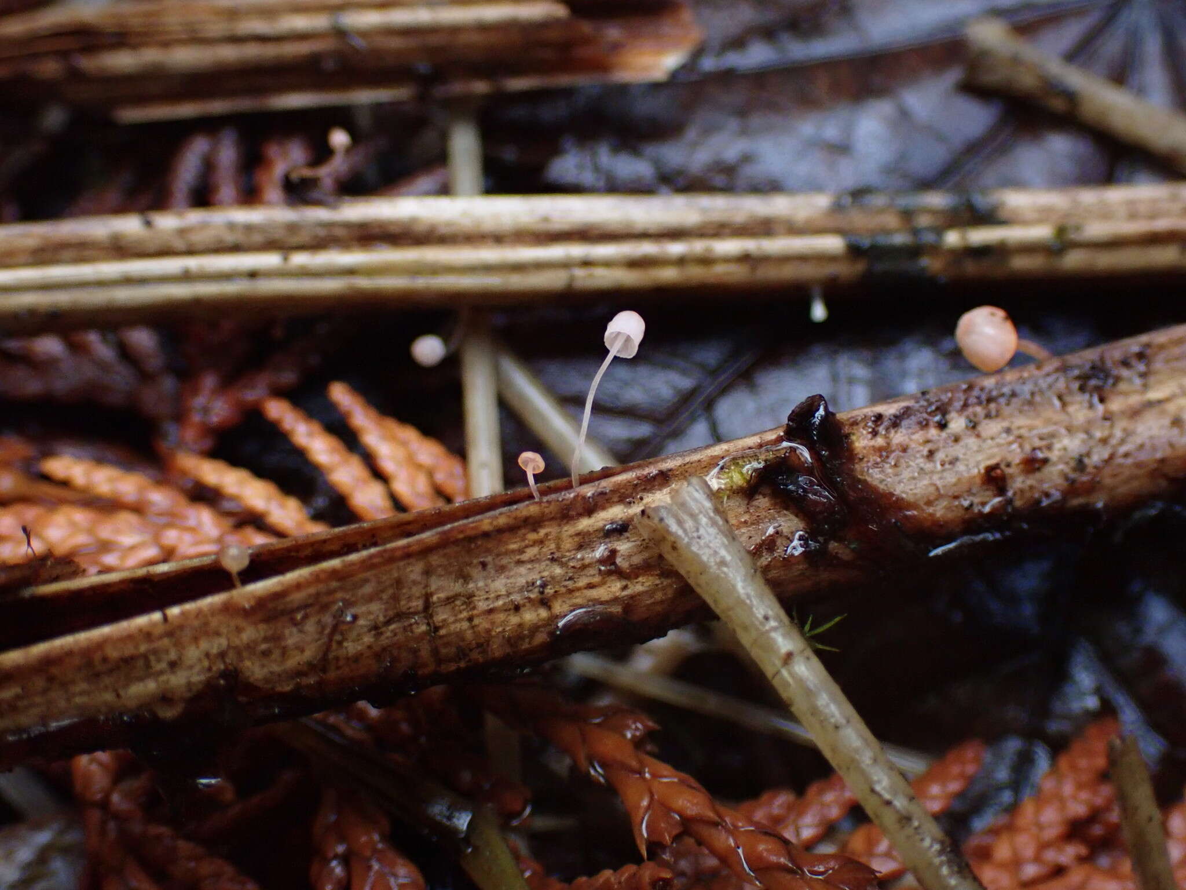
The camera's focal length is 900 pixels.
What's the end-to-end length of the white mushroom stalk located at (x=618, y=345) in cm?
Approx. 1 centimeter.

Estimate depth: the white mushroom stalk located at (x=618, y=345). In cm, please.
Approx. 5 centimeters.

